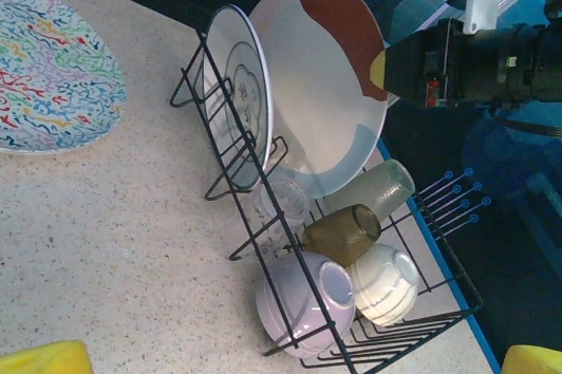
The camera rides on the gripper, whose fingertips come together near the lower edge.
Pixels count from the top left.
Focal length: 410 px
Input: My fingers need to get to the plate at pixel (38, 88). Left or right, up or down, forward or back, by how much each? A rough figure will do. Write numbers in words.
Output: Left: two hundred fifty-three millimetres; up: two millimetres; forward: three hundred forty-one millimetres
